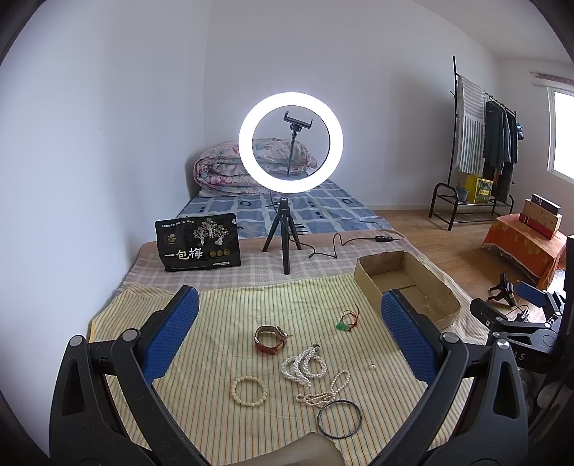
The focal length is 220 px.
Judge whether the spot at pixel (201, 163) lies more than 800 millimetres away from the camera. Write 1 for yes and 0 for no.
1

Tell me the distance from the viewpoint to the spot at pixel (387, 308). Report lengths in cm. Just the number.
9.6

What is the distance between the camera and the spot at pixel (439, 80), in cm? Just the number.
148.8

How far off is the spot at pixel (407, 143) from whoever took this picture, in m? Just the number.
1.758

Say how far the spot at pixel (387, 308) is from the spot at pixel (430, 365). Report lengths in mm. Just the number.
42

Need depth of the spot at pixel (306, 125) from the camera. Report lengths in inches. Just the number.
18.6

